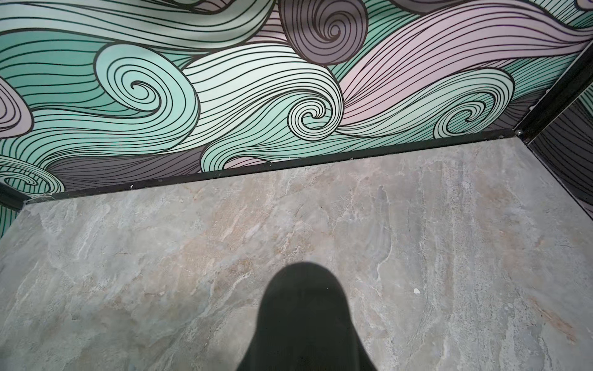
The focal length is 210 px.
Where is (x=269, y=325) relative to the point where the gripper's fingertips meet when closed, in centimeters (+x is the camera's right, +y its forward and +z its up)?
(-4.4, 18.2, -12.5)

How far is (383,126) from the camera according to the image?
0.463 metres

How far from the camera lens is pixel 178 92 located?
36.2 centimetres

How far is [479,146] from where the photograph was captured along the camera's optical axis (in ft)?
1.473

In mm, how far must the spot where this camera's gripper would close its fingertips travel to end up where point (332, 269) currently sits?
266

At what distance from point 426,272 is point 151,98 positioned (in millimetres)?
538

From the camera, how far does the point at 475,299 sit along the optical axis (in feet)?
0.995

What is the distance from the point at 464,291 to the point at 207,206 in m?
0.467

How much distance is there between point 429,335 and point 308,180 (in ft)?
0.994

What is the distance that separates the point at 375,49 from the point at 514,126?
418 millimetres

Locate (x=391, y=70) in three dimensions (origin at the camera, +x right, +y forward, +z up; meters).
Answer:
(0.159, 0.368, 0.186)

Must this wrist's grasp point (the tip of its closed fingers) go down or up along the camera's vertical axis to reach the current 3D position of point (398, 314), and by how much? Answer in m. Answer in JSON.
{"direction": "down", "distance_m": 0.127}

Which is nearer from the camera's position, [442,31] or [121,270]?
[442,31]

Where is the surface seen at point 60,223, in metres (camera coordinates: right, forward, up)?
(-0.517, 0.445, -0.079)

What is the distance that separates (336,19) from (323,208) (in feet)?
0.938

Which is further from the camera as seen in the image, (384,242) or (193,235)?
(193,235)

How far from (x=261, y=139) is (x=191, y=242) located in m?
0.237

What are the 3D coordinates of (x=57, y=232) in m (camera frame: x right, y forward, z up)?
(-0.509, 0.432, -0.095)

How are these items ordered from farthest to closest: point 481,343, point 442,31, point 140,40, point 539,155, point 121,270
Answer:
point 539,155 > point 121,270 > point 442,31 > point 140,40 > point 481,343

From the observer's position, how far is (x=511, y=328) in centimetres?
28.2

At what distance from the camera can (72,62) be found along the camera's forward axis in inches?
12.28

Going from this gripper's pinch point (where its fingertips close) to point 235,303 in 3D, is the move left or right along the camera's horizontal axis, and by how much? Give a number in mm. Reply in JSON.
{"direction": "left", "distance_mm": 105}

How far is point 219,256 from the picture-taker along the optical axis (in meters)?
0.372

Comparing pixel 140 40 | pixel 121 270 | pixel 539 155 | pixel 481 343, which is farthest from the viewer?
pixel 539 155

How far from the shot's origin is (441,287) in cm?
31.6

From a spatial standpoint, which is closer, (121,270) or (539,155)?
(121,270)

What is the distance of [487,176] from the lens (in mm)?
409
